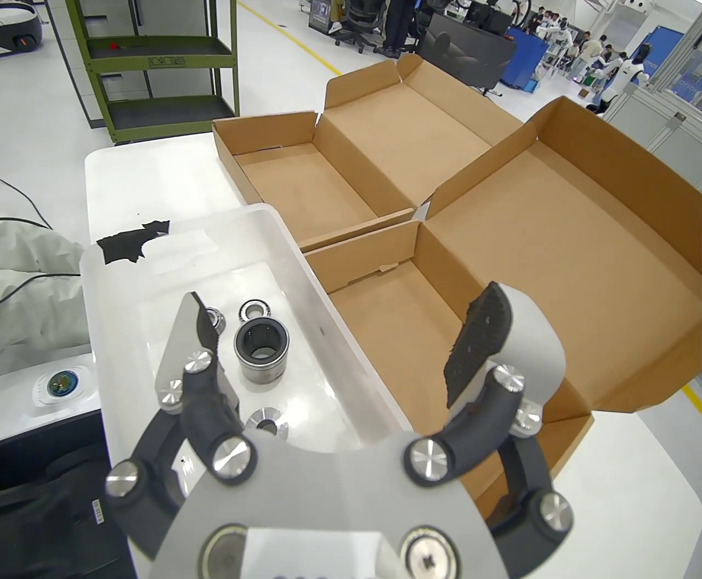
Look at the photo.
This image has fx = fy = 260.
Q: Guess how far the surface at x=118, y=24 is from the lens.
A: 1.082 meters
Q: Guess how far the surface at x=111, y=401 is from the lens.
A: 0.179 meters
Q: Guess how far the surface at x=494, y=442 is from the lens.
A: 0.064 meters
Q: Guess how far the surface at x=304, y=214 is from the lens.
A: 0.446 meters
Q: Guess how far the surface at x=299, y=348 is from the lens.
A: 0.322 meters
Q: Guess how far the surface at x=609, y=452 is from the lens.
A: 0.305 meters
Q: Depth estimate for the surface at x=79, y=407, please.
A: 0.424 meters
